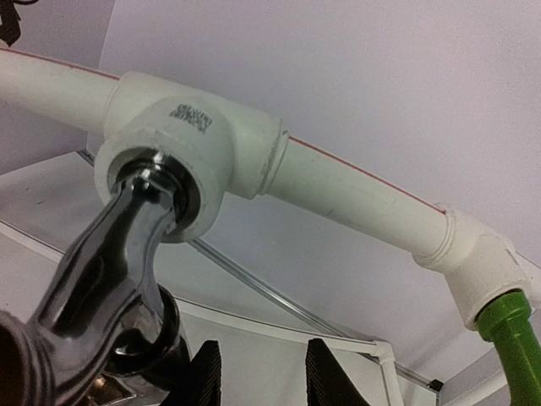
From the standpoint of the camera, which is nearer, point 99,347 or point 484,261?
point 99,347

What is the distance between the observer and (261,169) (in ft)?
0.323

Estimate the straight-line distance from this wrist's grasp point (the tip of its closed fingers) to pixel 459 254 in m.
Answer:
0.094

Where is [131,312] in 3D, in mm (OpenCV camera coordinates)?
(-29, 24, 57)

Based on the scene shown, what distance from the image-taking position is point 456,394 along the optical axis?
437 millimetres

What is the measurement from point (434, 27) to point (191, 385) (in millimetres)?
485

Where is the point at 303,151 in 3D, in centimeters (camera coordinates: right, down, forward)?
(1.4, -1.9, 10.4)

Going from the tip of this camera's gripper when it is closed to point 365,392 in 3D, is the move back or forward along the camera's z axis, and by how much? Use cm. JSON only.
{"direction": "back", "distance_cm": 3.4}

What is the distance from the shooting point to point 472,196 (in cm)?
38.1

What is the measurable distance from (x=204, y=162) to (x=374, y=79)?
0.410 metres

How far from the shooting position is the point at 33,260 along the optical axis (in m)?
0.391

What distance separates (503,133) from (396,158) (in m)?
0.184

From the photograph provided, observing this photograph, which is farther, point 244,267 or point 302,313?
point 244,267

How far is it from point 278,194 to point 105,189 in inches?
2.39

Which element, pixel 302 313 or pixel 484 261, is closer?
pixel 484 261

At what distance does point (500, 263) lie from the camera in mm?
98

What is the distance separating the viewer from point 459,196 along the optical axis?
391 millimetres

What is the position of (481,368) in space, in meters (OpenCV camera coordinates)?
(0.455, 0.346, 0.425)

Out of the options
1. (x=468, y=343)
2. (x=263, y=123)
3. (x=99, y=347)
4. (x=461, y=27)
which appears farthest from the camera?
(x=468, y=343)

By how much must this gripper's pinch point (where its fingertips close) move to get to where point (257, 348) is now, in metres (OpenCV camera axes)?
(-0.014, 0.192, 0.357)

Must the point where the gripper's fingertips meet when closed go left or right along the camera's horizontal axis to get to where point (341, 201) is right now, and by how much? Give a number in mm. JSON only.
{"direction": "right", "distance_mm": 27}

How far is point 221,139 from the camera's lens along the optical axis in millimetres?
84

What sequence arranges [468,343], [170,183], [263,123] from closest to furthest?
[170,183], [263,123], [468,343]

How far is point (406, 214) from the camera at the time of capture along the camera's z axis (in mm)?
111

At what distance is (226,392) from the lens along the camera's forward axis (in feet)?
1.200

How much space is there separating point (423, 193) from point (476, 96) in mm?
175

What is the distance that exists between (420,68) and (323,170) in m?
0.378
